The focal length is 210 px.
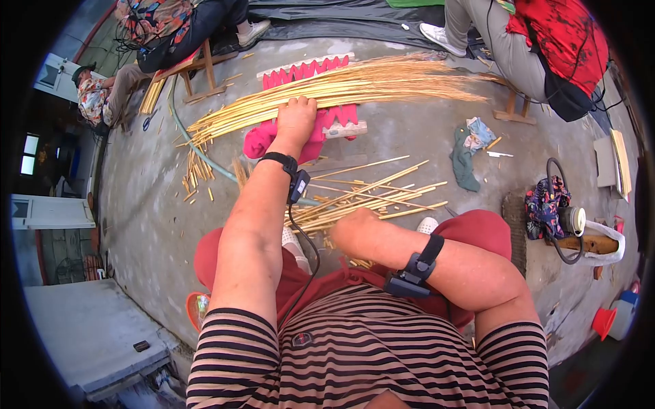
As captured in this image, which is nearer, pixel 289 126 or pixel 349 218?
pixel 349 218

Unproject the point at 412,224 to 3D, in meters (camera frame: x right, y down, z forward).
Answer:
(0.279, 0.072, 0.692)

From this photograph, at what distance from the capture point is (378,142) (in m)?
0.72

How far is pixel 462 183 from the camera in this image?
662 millimetres

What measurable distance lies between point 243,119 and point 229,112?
0.211ft

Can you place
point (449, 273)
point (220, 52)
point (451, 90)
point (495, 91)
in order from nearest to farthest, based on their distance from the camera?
1. point (449, 273)
2. point (451, 90)
3. point (495, 91)
4. point (220, 52)

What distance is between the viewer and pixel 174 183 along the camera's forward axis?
88.1cm

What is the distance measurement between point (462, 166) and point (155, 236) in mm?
1578

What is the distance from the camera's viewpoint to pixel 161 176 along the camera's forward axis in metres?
0.92

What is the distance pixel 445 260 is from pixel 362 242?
0.12 m

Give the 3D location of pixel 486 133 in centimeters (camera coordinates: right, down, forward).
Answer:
(58.5, -27.1, 60.9)

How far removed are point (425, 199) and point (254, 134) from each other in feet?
1.90

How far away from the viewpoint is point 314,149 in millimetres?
476

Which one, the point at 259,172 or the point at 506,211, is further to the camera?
the point at 506,211

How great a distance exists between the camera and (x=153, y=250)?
0.91 meters

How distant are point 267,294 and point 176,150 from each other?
1128 mm

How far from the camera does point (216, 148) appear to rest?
848 mm

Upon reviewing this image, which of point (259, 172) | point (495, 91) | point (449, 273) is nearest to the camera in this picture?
point (449, 273)

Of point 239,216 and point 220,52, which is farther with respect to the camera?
point 220,52

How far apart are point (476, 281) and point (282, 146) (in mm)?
379

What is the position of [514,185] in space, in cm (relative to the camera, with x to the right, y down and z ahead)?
(77.5, -8.0, 64.3)

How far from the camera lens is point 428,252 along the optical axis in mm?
245

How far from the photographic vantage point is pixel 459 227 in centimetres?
30.9
